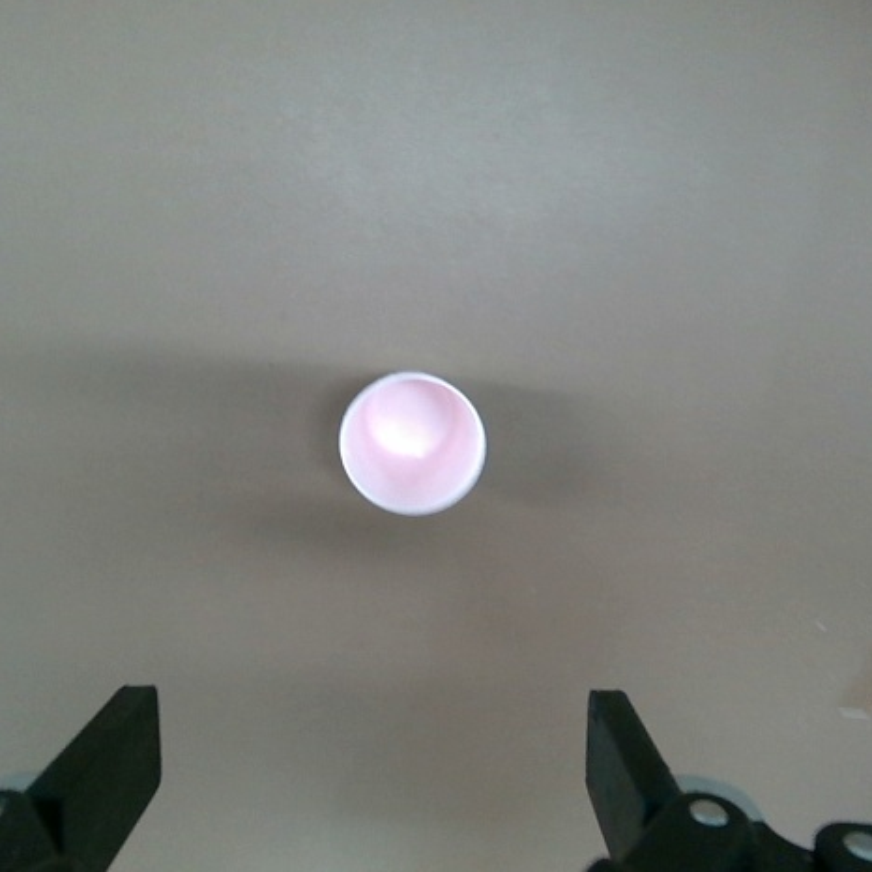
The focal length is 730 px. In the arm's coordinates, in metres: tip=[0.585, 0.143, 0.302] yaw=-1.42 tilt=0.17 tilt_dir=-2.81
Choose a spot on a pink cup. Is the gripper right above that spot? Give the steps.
Pink cup: at (410, 436)
Where the gripper would land: (390, 412)
Gap right in the picture ≈ 0.012 m
Gap up in the picture ≈ -0.015 m
Picture right, in the arm's axes = (cos(yaw), sin(yaw)) = (cos(-1.42), sin(-1.42)) = (0.150, -0.989)
Picture up, in the arm's axes = (-sin(yaw), cos(yaw)) = (0.989, 0.150)
Move = gap right × picture right + gap up × picture up = 0.012 × (0.150, -0.989) + (-0.015) × (0.989, 0.150) = (-0.013, -0.014) m
New position = tip + move = (0.585, 0.143) + (-0.013, -0.014) = (0.572, 0.129) m
Distance to move = √((-0.013)² + (-0.014)²) = 0.019 m
Lined up (within 0.02 m)? 0.019 < 0.02, so yes
